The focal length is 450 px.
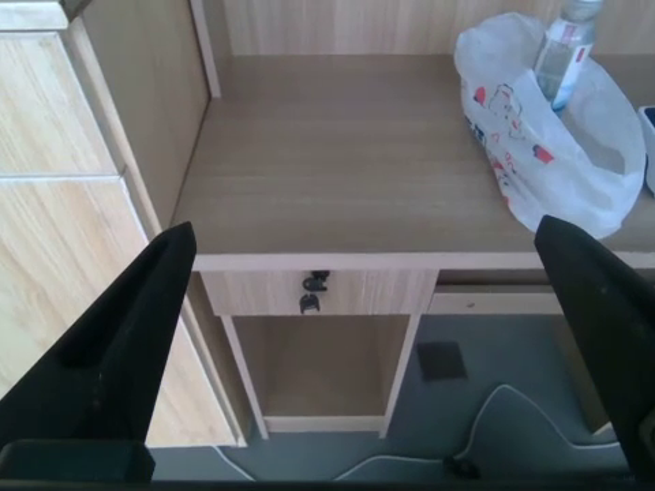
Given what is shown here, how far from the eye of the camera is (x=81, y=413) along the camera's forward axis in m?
0.071

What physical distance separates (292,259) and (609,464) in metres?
0.992

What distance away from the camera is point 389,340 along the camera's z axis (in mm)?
854

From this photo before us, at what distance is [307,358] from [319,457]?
234mm

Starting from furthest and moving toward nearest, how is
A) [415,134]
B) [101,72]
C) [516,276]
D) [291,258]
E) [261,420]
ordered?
[261,420], [415,134], [516,276], [291,258], [101,72]

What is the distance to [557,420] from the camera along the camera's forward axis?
1076 millimetres

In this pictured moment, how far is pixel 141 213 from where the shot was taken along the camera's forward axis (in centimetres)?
46.0

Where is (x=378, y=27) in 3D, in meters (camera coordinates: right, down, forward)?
(0.087, -0.368, 0.758)

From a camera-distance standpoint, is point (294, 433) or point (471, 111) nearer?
point (471, 111)

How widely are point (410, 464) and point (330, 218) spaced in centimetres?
75.4

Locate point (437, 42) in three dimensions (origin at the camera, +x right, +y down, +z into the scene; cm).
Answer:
(19.1, -35.1, 77.7)

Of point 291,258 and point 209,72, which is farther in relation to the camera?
point 209,72

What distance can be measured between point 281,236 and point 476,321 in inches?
34.88

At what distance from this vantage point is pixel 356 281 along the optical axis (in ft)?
1.807

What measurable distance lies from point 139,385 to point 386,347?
0.840 meters

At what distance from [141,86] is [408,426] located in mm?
953

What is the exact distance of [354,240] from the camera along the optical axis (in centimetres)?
51.1

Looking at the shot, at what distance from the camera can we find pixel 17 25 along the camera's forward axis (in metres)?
0.314

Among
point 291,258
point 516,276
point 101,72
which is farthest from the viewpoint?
point 516,276

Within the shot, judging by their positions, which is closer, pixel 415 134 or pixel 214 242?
pixel 214 242

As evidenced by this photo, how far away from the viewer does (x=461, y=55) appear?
1.888ft

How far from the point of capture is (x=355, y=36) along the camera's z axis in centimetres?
76.7

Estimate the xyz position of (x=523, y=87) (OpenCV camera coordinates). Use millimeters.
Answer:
(213, -170, 485)
